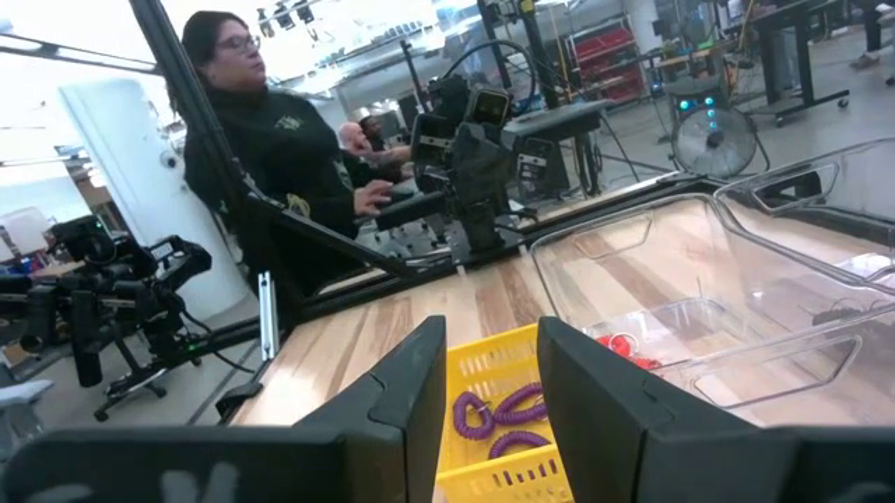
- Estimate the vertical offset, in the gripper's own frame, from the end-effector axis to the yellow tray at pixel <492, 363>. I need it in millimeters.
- The gripper's vertical error to the yellow tray at pixel <492, 363>, expressed in its own frame, is 177 mm down.
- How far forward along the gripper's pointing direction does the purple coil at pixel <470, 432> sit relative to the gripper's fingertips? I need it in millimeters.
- 185 mm more.
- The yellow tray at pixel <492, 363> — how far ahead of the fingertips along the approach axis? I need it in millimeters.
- It's 249 mm.
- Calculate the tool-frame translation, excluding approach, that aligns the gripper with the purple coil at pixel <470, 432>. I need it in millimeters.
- You'd move 5 mm to the right and 197 mm down.
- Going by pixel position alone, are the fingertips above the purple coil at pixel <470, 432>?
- Yes.
